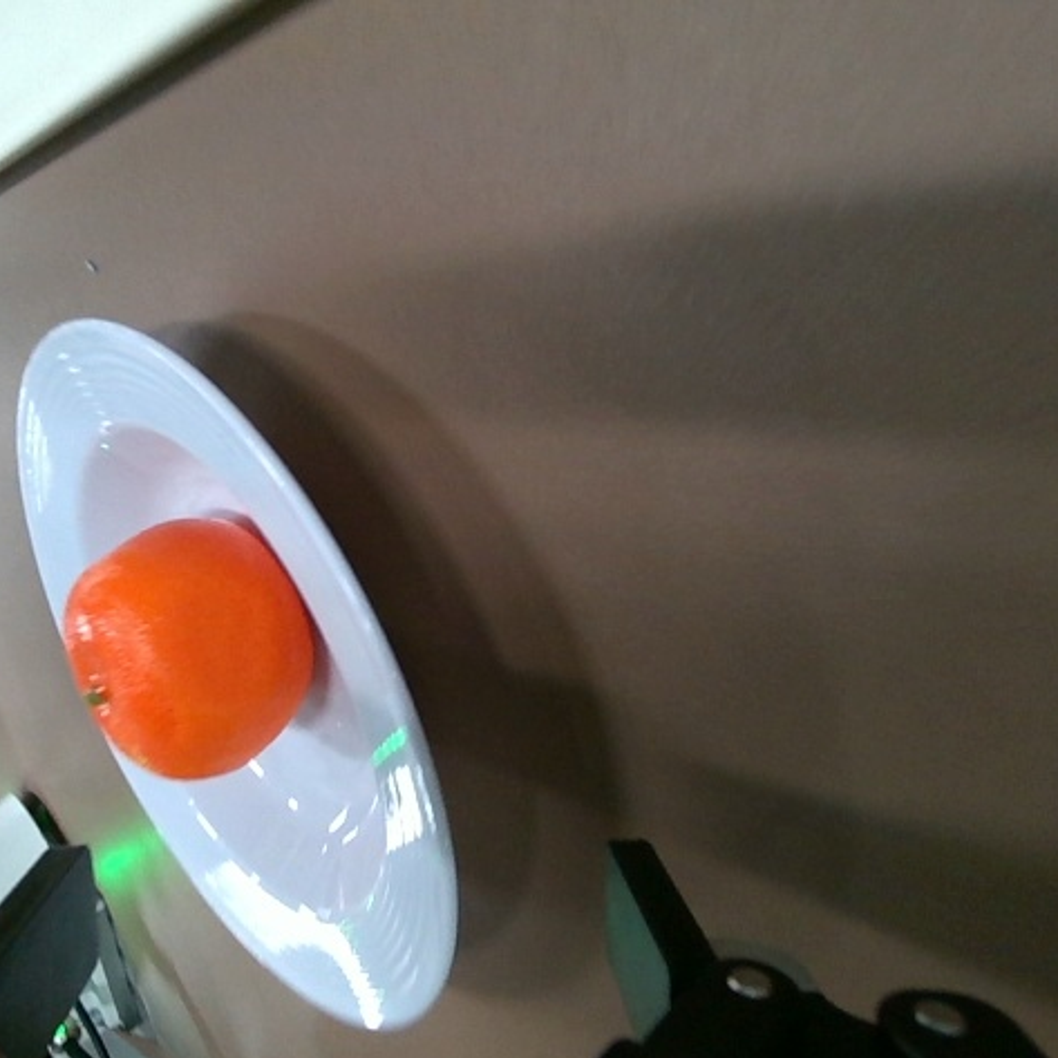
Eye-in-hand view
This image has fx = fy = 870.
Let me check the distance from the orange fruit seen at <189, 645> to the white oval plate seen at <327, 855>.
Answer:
86 mm.
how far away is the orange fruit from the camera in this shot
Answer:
216 mm.
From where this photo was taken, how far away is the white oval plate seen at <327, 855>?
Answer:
259 mm.
